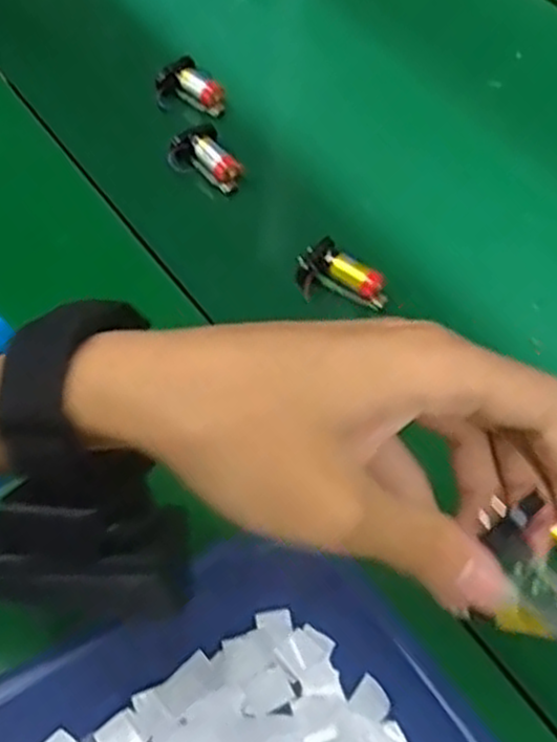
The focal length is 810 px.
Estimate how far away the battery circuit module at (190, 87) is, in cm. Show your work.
Edge pixels: (155, 88), (224, 88)
Physical size ≈ 4.9 cm
Size in the image = 224 - 155 = 69 px
Depth = focal length × physical size / size in the image = 810 × 4.9 / 69 = 57.5 cm
